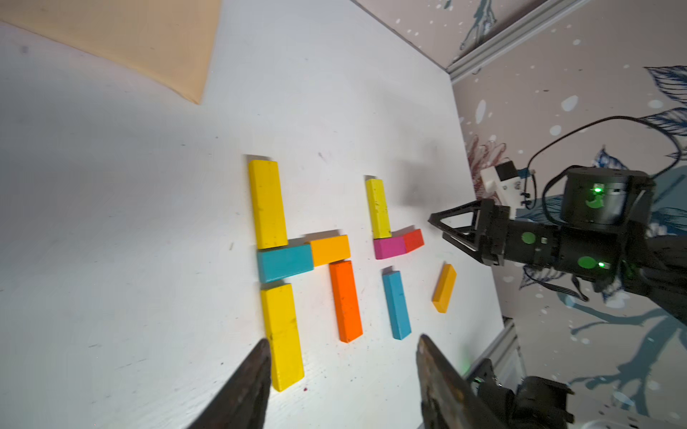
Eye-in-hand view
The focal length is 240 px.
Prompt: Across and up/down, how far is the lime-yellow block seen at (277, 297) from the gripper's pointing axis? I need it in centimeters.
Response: It's 6.6 centimeters to the left and 9.8 centimeters down in the gripper's frame.

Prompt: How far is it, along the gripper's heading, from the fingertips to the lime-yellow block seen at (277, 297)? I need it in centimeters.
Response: Still 12.1 centimeters.

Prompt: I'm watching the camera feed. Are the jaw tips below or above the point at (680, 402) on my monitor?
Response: In the photo, the jaw tips are above the point at (680, 402).

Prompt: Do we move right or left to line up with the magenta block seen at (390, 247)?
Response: Hmm, right.

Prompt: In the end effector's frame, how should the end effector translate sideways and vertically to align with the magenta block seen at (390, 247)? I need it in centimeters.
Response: The alignment correction needed for the magenta block seen at (390, 247) in the tool frame is 7.6 centimeters to the right and 13.2 centimeters down.

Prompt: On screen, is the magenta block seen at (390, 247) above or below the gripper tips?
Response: In the picture, the magenta block seen at (390, 247) is above the gripper tips.

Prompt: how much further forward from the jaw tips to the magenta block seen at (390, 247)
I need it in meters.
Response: 0.252 meters along the approach axis.

